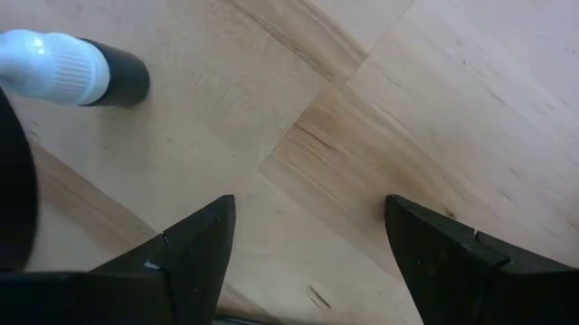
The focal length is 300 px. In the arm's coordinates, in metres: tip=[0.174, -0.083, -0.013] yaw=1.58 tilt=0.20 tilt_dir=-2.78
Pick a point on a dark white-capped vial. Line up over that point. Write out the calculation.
Dark white-capped vial: pixel (68, 70)
Going straight down, the gripper lands at: (317, 209)
Gap right in the picture: about -0.059 m
Gap up in the picture: about 0.047 m
Picture right, in the arm's axes = (cos(yaw), sin(yaw)) = (cos(1.58), sin(1.58)) = (-0.009, 1.000)
Picture up, in the arm's axes = (-sin(yaw), cos(yaw)) = (-1.000, -0.009)
Move = gap right * picture right + gap up * picture up = -0.059 * (-0.009, 1.000) + 0.047 * (-1.000, -0.009) = (-0.046, -0.059) m
Goal = tip + move = (0.174, -0.083) + (-0.046, -0.059) = (0.128, -0.142) m
Distance to move = sqrt((-0.046)^2 + (-0.059)^2) = 0.075 m
Lined up before moving (within 0.02 m)? 0.075 >= 0.02, so no
